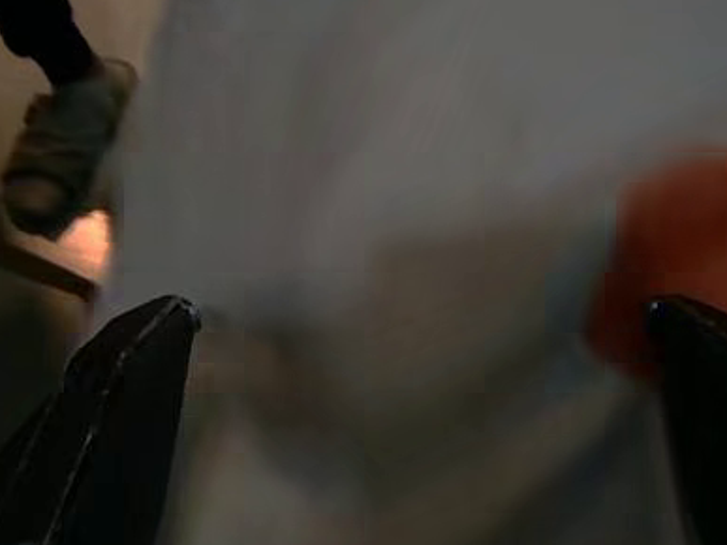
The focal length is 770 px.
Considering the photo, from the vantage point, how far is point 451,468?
0.111 metres

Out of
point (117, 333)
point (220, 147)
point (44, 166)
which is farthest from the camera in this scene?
point (44, 166)

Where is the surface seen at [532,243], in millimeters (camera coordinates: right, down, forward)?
(25, -4, 116)

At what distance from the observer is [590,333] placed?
0.371ft

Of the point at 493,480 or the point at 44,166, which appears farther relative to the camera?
the point at 44,166

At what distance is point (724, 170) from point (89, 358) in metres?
0.093

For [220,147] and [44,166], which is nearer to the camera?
[220,147]

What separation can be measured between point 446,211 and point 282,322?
30 millimetres

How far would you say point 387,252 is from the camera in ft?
0.390

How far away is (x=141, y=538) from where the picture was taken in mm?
90

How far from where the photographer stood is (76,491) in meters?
0.074

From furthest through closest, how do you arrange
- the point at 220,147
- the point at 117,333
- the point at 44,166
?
the point at 44,166
the point at 220,147
the point at 117,333

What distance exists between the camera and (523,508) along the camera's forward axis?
107mm

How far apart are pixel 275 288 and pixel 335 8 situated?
5.5 cm

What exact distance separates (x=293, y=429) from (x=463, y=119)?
2.19 inches

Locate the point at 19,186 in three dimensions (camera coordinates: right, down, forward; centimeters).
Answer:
(-39.6, -9.9, 89.5)

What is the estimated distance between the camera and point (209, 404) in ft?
0.400

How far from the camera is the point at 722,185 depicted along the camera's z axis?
0.112 meters

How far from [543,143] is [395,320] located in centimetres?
3.6

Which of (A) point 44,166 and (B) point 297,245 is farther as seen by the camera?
(A) point 44,166

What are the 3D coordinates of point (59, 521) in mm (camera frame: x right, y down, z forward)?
(-27, 22, 71)

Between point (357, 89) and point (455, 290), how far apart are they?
0.039 metres

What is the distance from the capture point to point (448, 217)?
0.390 feet
